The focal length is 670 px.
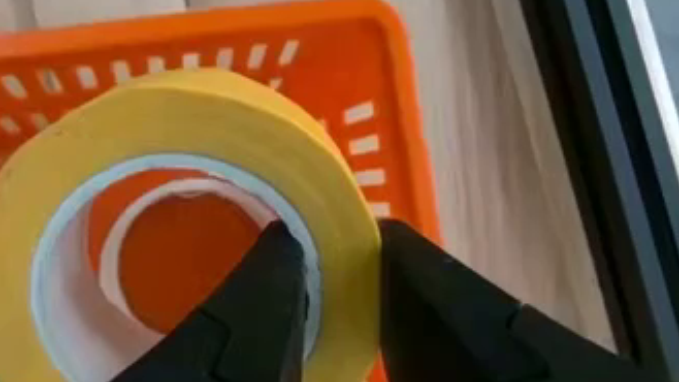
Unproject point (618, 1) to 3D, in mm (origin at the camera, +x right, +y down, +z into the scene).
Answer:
(76, -52, 188)

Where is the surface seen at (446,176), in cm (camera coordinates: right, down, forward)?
(2.9, -0.4, 19.1)

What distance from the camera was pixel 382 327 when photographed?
10.1 cm

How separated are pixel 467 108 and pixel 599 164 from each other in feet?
0.126

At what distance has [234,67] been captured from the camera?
0.131 m

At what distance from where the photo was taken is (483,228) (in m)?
0.193

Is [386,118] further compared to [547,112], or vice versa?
[547,112]

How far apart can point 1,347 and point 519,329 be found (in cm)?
7.6

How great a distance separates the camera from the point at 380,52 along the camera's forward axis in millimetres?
129

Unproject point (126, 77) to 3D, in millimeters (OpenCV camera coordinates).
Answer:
(-42, -23, 129)

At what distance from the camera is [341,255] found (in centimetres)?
10.0

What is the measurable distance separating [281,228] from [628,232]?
4.80 inches

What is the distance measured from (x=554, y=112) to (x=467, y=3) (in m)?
0.040

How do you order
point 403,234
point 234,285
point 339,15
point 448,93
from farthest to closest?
point 448,93 > point 339,15 > point 403,234 > point 234,285

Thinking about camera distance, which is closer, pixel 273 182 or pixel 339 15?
pixel 273 182

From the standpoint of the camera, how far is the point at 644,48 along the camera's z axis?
190 mm

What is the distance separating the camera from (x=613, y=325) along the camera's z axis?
202mm

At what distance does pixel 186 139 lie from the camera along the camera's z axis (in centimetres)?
9.4

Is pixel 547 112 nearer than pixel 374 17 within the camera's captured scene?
No

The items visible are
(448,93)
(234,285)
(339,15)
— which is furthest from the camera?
(448,93)

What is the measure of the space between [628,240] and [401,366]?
0.117 m

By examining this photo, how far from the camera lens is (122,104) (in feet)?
0.303

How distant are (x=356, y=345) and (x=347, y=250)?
0.015 meters
